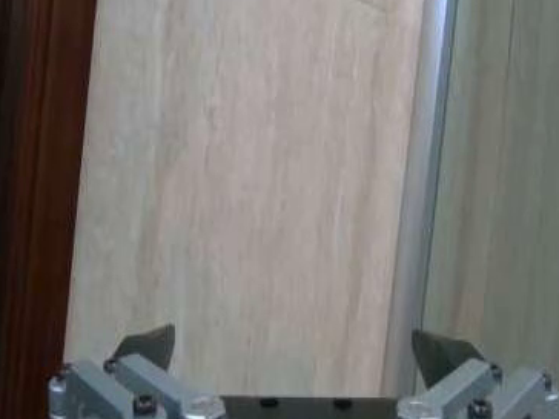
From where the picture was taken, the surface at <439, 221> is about 0.76 m away.
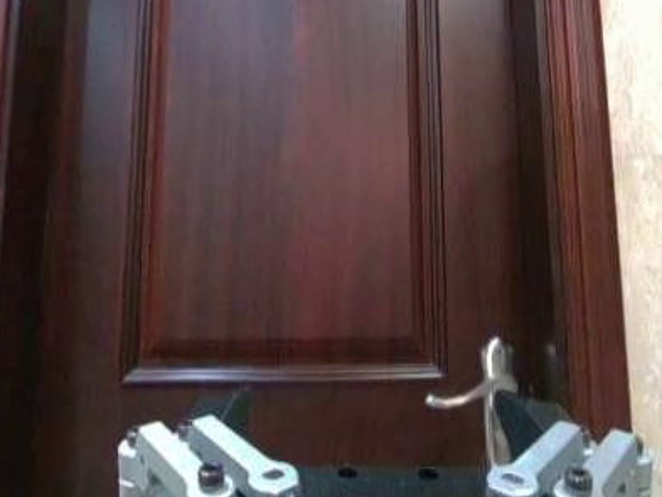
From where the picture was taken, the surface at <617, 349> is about 0.61 m away.
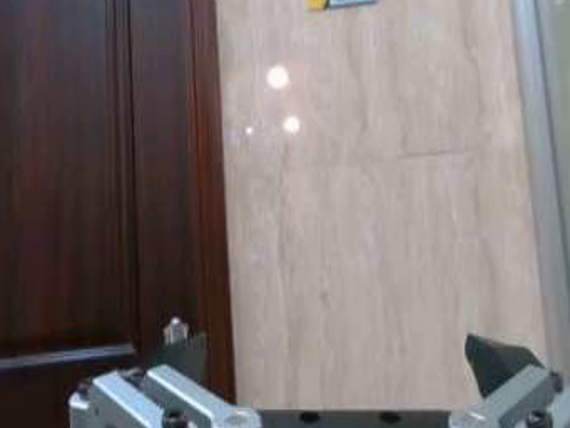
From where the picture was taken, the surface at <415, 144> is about 0.89 m away.
